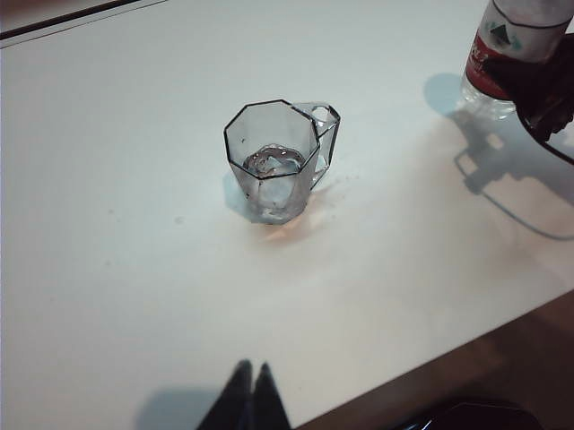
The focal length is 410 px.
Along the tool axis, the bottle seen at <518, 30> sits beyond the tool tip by 31.1 centimeters.
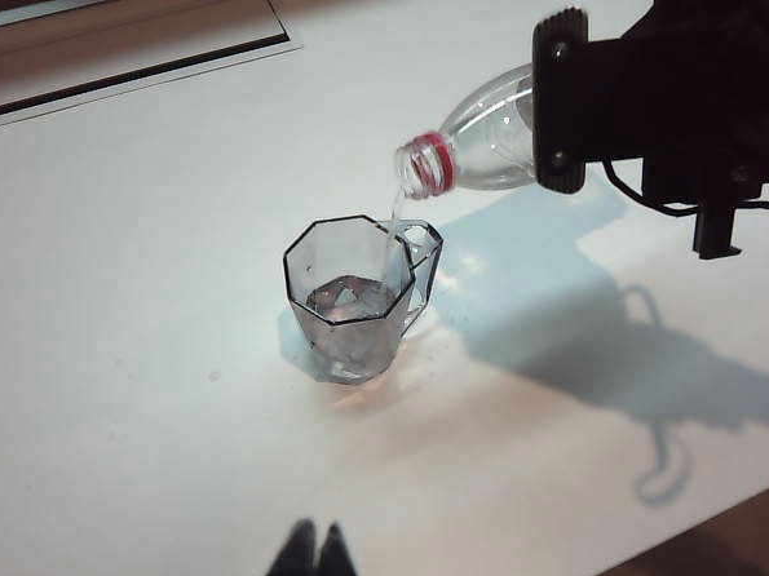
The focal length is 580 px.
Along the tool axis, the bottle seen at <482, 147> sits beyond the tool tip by 23.2 centimeters.
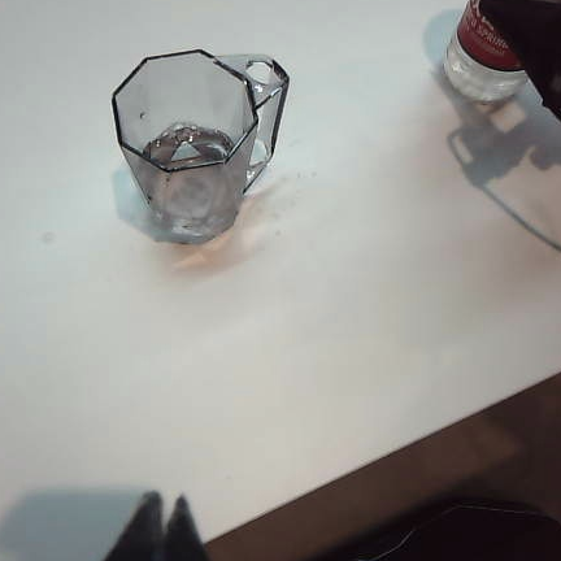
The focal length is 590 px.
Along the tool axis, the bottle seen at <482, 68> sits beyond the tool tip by 37.6 centimeters.
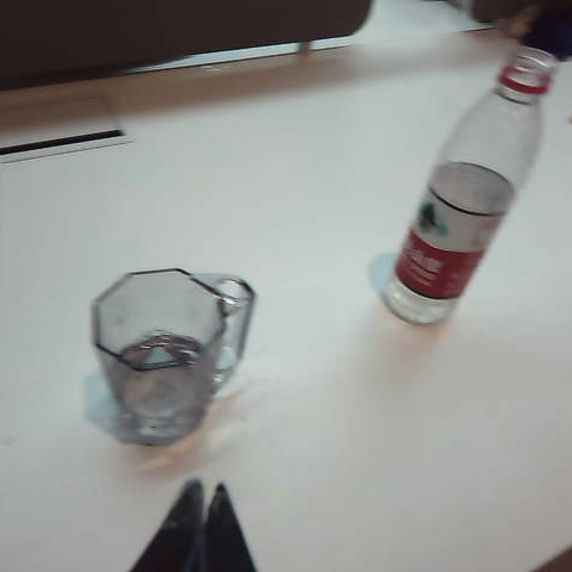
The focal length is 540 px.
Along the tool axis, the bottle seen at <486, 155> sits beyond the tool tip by 29.7 centimeters.
